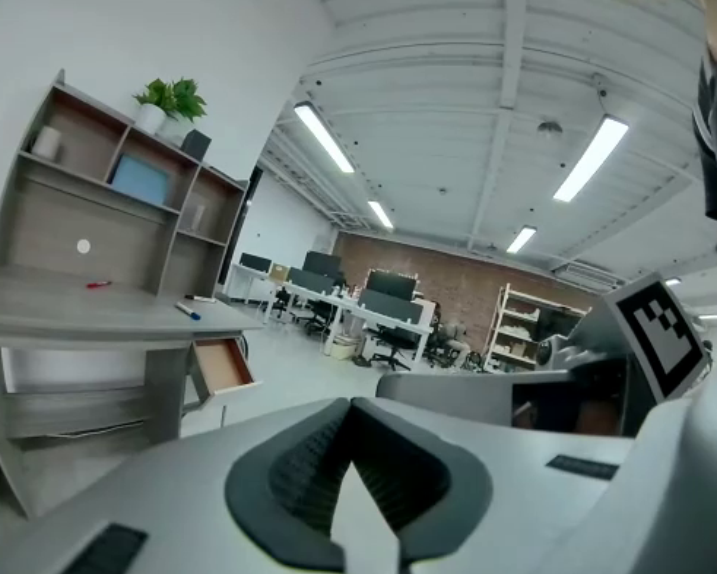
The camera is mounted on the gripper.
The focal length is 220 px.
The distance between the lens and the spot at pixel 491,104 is 1.4 m.
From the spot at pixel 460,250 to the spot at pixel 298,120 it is 4.1 m.
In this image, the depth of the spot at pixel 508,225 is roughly 3.5 m.
